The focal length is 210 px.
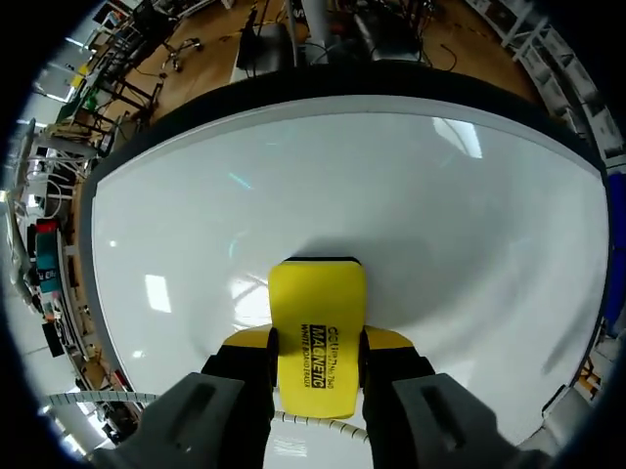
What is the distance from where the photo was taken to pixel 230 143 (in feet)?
0.435

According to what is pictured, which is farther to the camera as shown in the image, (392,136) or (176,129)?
(176,129)

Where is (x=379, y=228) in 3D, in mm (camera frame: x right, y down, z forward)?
(36, -7, 119)

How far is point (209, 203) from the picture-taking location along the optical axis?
136 mm

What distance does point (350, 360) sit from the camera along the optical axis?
0.297ft

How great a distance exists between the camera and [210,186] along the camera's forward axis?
0.136 m

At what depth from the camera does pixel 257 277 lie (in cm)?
13.2

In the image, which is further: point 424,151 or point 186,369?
point 186,369

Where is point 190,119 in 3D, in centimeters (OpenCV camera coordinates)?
(-12.0, -11.2, 14.2)

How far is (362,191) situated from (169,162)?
6.66 inches

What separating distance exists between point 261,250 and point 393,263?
0.084 meters

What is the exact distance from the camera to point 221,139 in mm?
134

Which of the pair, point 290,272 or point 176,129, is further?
point 176,129

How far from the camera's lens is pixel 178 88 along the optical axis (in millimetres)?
1021

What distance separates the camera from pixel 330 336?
9.2cm

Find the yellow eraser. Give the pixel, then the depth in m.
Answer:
(318,298), 0.094 m

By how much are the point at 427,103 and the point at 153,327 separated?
0.328 meters

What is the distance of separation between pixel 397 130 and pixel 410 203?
0.164 ft
